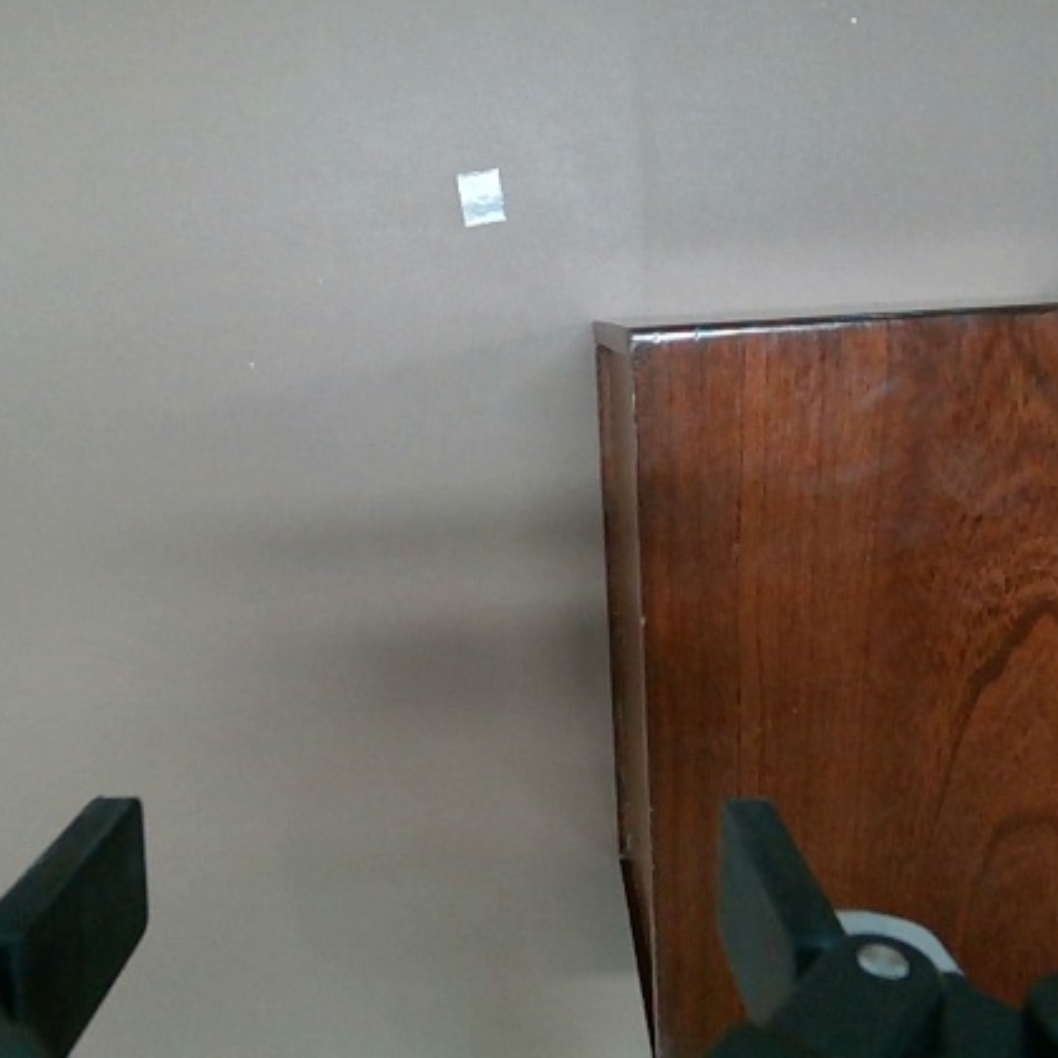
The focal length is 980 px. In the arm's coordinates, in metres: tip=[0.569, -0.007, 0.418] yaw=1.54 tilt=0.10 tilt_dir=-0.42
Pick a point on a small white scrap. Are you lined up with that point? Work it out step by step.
Small white scrap: pixel (479, 187)
Spot straight below the gripper: (505, 443)
Gap right in the picture: about -0.012 m
Gap up in the picture: about 0.147 m
Picture right, in the arm's axes = (cos(yaw), sin(yaw)) = (cos(1.54), sin(1.54)) = (0.031, 1.000)
Picture up, in the arm's axes = (-sin(yaw), cos(yaw)) = (-1.000, 0.031)
Move = gap right * picture right + gap up * picture up = -0.012 * (0.031, 1.000) + 0.147 * (-1.000, 0.031) = (-0.147, -0.007) m
Target = tip + move = (0.569, -0.007) + (-0.147, -0.007) = (0.422, -0.014) m
Distance to move = sqrt((-0.147)^2 + (-0.007)^2) = 0.147 m
Lined up (within 0.02 m)? 0.147 >= 0.02, so no
